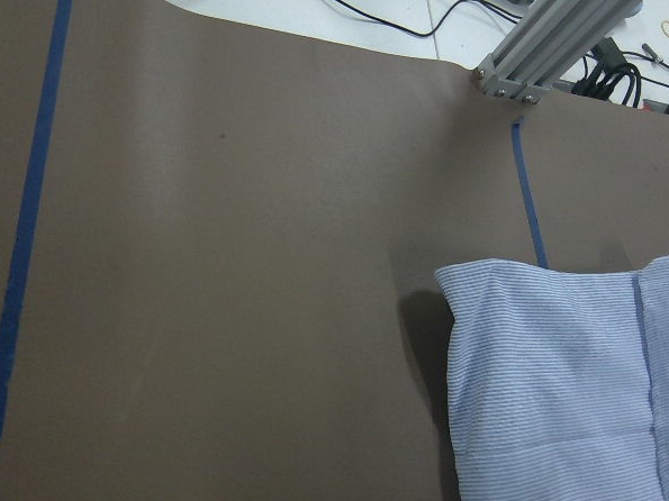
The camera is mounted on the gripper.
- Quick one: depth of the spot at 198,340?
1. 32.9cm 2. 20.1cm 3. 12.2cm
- 1
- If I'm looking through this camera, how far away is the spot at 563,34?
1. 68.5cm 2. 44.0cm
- 2
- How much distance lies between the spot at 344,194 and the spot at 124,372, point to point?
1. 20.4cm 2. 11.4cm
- 1
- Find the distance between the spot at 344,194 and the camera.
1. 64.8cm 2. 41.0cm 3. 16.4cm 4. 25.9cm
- 2
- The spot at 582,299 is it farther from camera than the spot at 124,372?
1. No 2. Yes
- 2
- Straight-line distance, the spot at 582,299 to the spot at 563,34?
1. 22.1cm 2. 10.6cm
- 1
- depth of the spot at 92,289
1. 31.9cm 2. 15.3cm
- 1
